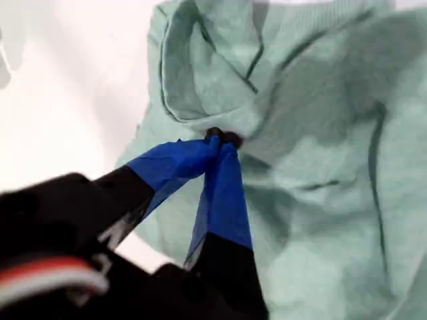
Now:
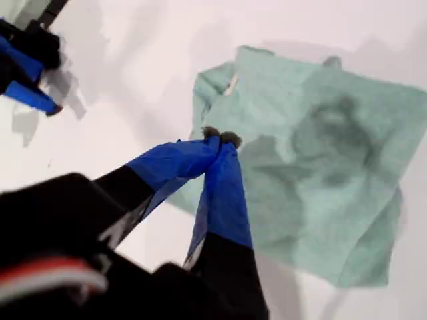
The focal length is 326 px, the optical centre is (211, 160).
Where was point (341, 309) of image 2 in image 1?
out of view
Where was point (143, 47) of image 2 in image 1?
out of view
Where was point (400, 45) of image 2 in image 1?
out of view
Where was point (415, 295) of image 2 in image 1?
out of view
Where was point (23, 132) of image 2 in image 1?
out of view
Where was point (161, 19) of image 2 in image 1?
out of view
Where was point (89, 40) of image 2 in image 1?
out of view
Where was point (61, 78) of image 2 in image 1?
out of view
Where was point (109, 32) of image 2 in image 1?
out of view
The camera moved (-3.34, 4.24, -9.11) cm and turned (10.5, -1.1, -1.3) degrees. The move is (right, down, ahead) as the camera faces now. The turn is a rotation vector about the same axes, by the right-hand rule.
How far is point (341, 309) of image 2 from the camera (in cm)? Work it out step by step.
Same point in image 1: out of view, so can't triangulate
Depth: about 26.9 cm
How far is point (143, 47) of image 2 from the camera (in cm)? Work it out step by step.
Same point in image 1: out of view, so can't triangulate
Depth: about 41.2 cm
